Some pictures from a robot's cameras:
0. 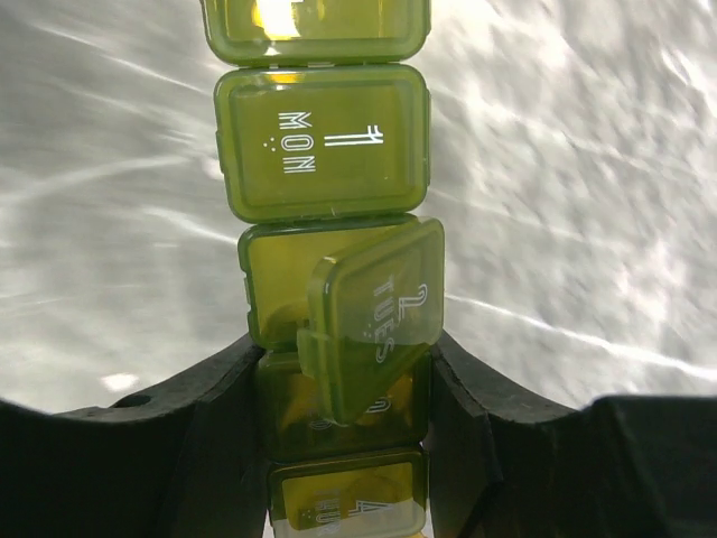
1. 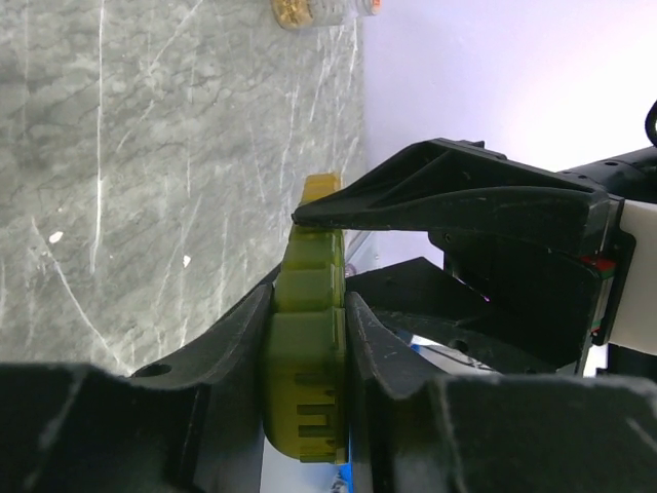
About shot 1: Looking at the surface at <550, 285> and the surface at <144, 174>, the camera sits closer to the surface at <550, 285>.
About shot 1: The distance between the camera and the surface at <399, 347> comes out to 9.1 centimetres.
